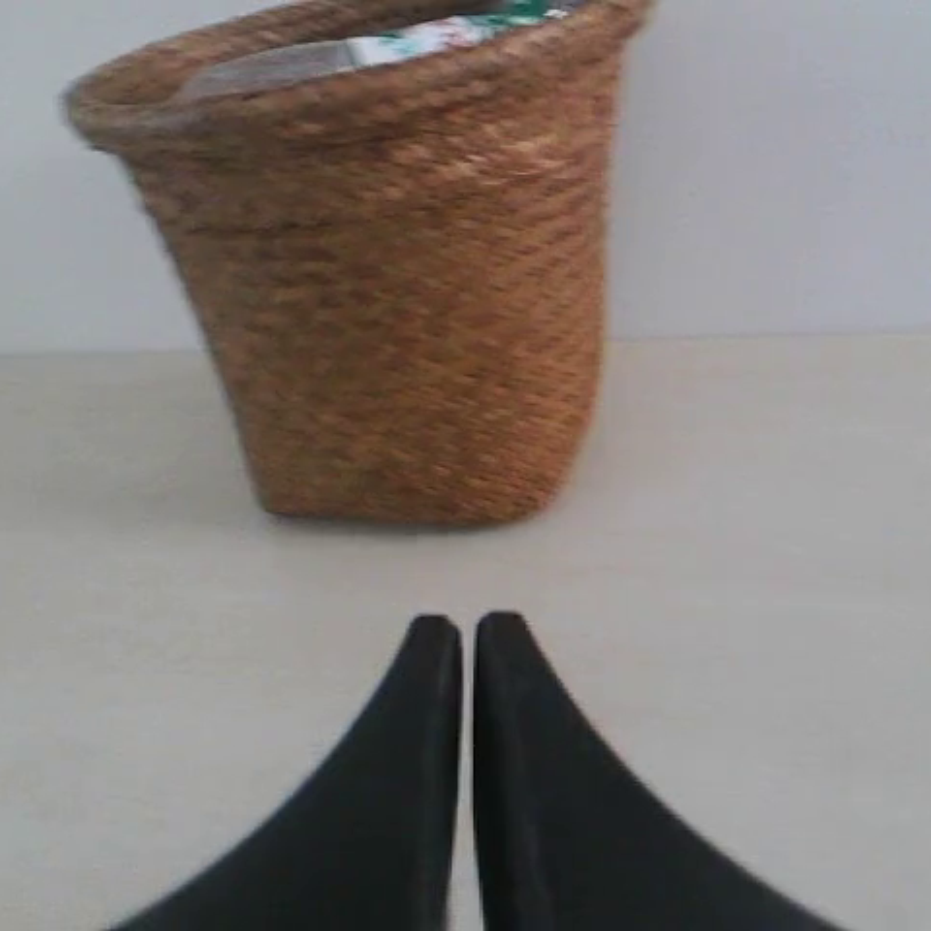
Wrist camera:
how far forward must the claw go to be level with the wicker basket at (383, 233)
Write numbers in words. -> Twenty-six centimetres
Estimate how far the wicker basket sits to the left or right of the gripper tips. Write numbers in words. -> Left by three centimetres
